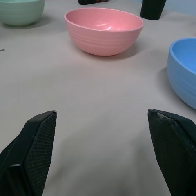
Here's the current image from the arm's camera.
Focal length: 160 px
depth of pixel (104, 61)
Reply in plain English.
Answer: Around 270mm.
Determine whether pixel (96, 149) or pixel (143, 55) is closer to the camera. Reply in plain English.
Answer: It looks like pixel (96, 149) is nearer.
Which is further into the scene, pixel (111, 72) or pixel (132, 23)? Reply in plain English.
Answer: Pixel (132, 23) is farther.
Estimate the camera's range to pixel (186, 125). Reply in plain English.
Answer: 73mm or so.
Is it more than 46mm from the camera to pixel (21, 146)?
Answer: yes
how far away is pixel (96, 149) from pixel (21, 146)
Reply in plain English.
Answer: Roughly 83mm.
